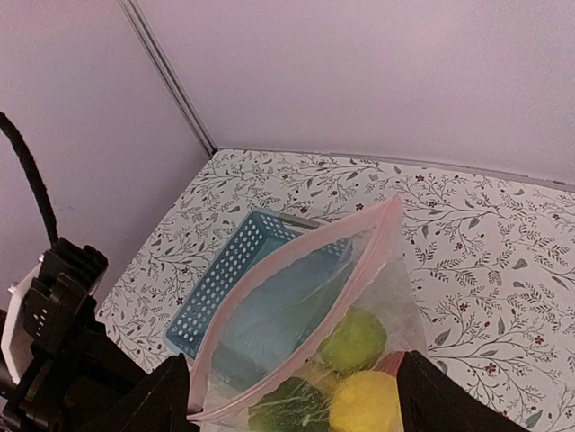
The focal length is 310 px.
estimated depth of the surface at (276, 218): 0.548 m
farther target (the surface at (139, 144), the surface at (447, 290)): the surface at (139, 144)
measured distance the surface at (447, 290) to the surface at (145, 67): 0.879 m
